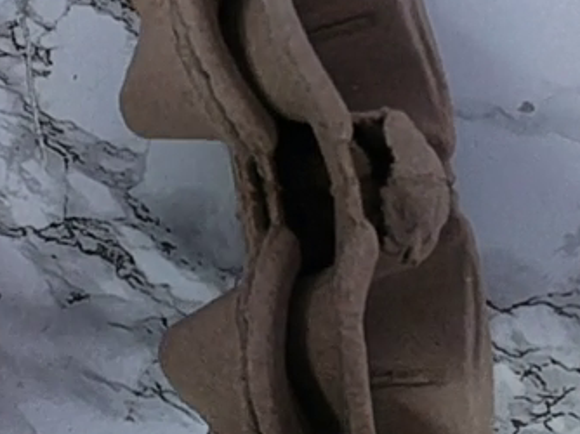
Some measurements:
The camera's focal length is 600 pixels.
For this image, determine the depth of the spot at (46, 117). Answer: 200mm
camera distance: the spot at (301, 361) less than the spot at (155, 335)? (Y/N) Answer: Y
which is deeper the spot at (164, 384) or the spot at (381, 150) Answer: the spot at (164, 384)
